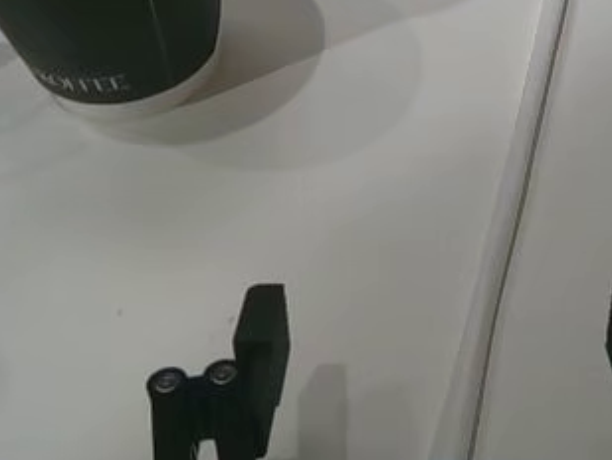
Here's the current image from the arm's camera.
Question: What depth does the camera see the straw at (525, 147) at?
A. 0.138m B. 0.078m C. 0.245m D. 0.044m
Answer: C

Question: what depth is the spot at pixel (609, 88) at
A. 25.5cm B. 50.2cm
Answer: A

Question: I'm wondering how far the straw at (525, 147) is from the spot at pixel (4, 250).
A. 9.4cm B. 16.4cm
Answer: B

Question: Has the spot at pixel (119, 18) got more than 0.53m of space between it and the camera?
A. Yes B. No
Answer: B

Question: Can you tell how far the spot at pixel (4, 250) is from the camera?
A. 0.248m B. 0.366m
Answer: A

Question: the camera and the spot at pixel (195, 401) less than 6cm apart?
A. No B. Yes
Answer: A

